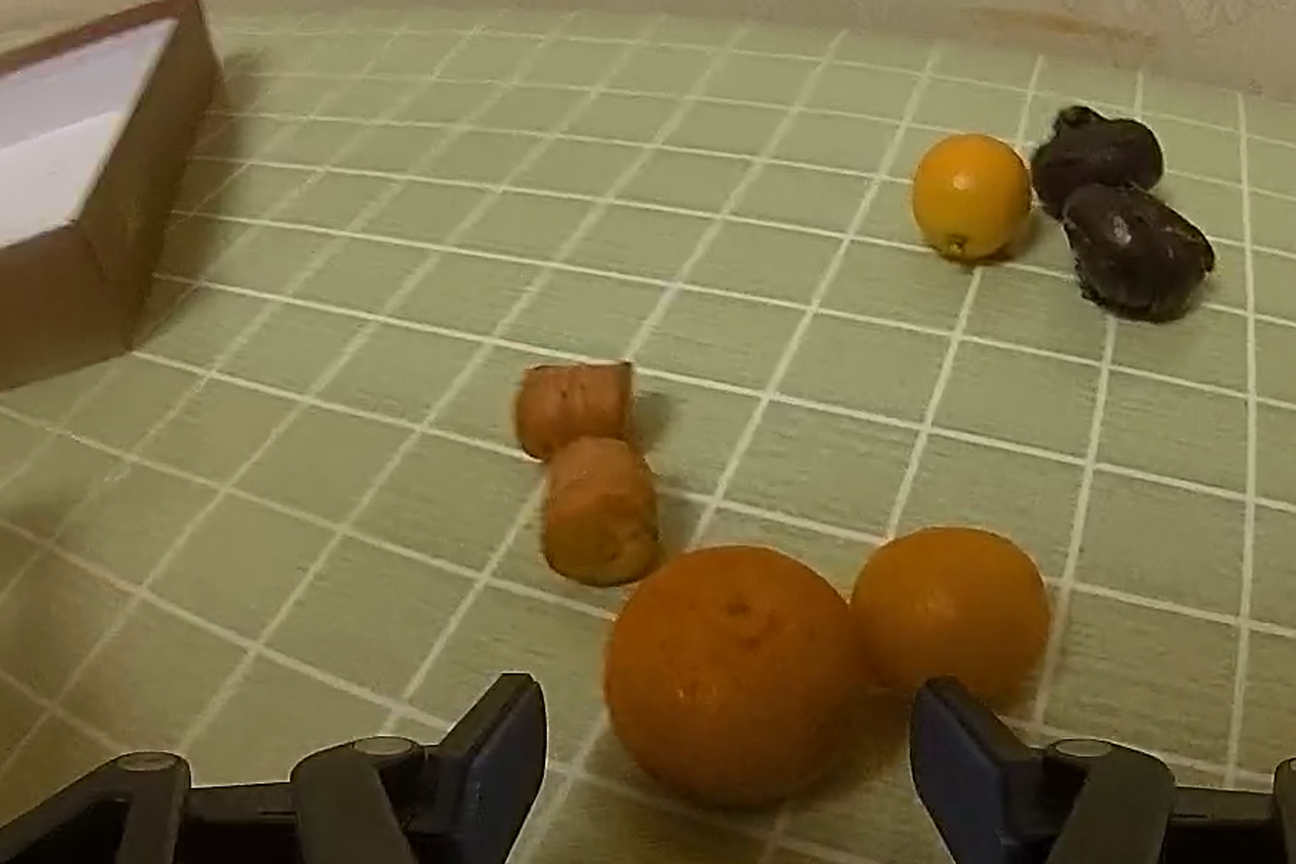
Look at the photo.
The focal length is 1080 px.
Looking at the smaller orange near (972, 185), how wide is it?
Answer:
3.2 centimeters
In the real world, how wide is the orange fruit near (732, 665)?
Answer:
4.1 centimeters
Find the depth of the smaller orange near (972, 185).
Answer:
26.6 centimeters
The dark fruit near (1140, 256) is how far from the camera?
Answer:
24.8 centimeters
